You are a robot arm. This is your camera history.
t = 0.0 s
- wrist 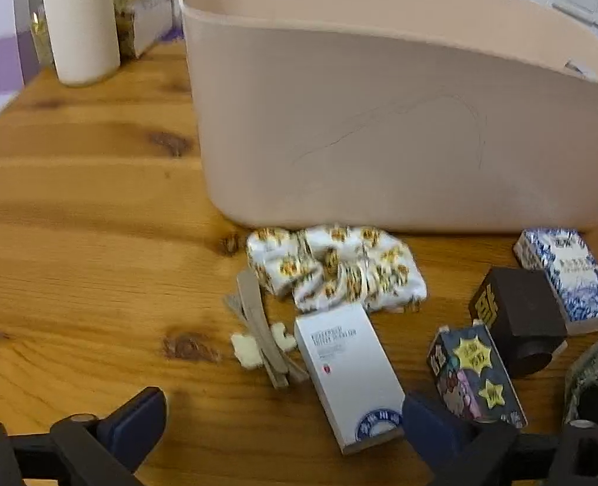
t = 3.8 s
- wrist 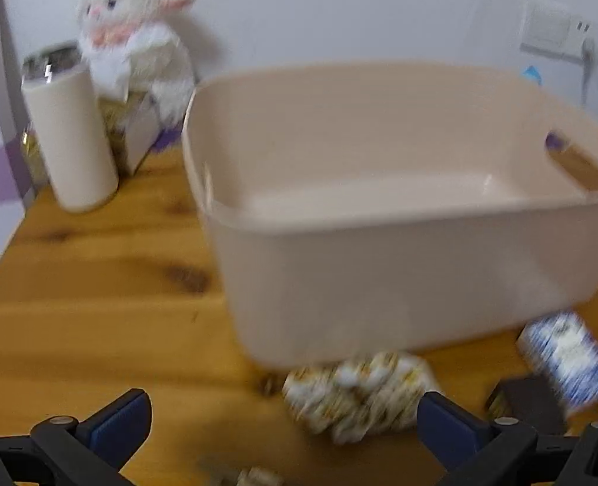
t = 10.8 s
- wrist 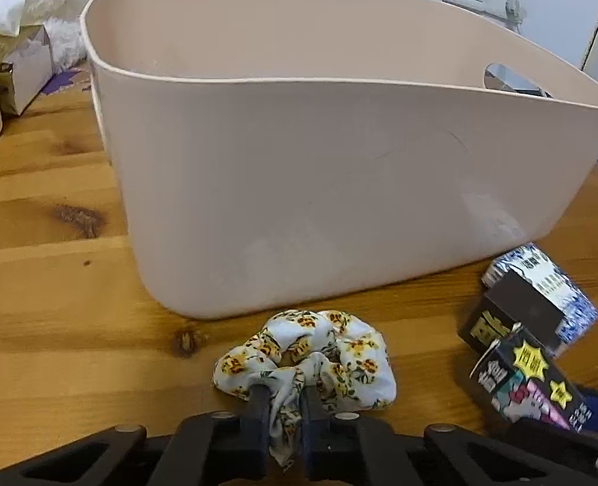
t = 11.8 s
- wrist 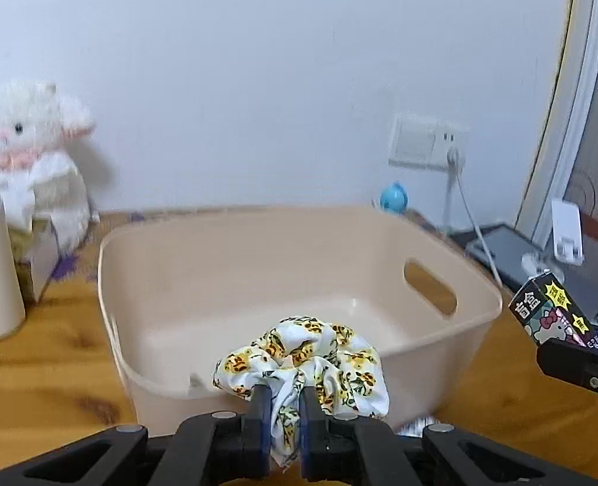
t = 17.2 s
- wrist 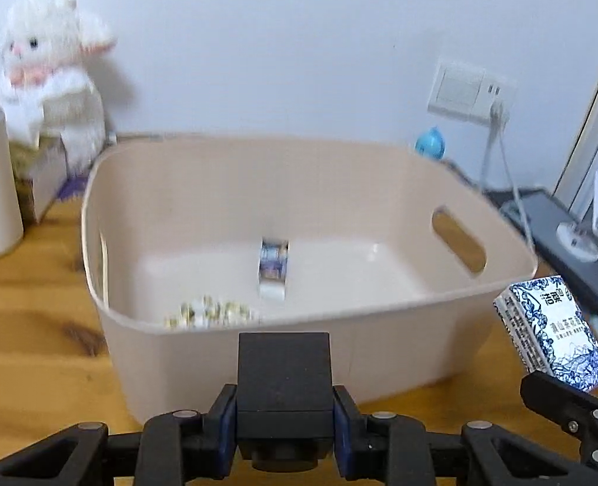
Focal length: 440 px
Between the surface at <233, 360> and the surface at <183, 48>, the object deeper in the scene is the surface at <183, 48>.
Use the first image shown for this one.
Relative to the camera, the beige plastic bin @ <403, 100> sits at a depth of 17 centimeters.
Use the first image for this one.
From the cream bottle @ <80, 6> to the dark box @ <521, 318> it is 40 centimeters.
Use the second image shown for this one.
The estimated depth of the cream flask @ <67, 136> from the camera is 34 centimeters.
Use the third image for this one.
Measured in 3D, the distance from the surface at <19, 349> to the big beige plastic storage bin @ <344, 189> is 16 centimeters.
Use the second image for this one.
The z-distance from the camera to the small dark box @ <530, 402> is 20 centimeters.
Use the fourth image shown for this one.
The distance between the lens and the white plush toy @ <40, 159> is 47 centimeters.
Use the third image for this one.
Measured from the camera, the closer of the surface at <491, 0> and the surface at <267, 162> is the surface at <267, 162>.
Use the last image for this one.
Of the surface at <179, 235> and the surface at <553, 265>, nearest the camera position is the surface at <179, 235>.
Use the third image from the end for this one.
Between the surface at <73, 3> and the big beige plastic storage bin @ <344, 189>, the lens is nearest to the big beige plastic storage bin @ <344, 189>.
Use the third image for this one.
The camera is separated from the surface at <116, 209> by 25 centimeters.
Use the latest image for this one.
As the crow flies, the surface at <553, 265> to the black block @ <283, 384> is 68 centimeters.
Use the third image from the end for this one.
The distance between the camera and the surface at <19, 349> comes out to 17 centimeters.
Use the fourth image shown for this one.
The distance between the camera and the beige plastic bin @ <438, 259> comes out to 41 centimeters.
